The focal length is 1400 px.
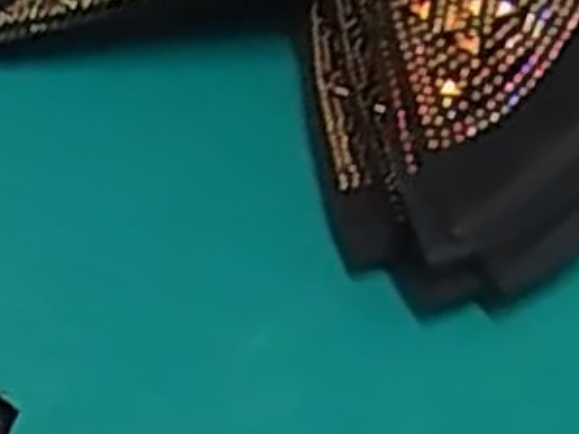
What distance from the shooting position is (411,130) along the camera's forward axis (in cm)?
33.7

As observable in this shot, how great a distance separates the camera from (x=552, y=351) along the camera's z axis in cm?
31.3

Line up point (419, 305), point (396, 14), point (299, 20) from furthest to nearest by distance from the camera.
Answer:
1. point (299, 20)
2. point (396, 14)
3. point (419, 305)

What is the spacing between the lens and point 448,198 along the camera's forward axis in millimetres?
318

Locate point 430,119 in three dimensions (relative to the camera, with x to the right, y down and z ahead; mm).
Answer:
(34, -23, 335)

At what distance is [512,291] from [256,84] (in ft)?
0.398

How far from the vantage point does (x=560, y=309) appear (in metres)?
0.313

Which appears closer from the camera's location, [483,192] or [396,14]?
[483,192]

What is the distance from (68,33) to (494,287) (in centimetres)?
17.1

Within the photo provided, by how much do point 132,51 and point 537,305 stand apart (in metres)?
0.165

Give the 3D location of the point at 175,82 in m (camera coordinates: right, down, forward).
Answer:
(-0.034, -0.040, 0.409)

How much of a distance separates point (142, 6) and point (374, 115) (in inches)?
3.73

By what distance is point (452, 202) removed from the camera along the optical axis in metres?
0.316

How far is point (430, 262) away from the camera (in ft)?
1.006

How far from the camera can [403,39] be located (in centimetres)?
35.1

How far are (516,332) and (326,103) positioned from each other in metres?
0.092

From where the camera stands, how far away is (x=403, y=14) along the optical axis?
1.161 ft

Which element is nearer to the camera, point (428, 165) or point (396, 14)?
point (428, 165)

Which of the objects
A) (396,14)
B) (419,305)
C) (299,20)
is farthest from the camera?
(299,20)

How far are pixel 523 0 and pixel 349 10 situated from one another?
60mm

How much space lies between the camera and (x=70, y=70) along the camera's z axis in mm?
418

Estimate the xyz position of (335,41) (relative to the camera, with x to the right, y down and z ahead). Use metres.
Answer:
(0.013, -0.049, 0.390)

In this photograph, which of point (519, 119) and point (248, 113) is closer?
point (519, 119)
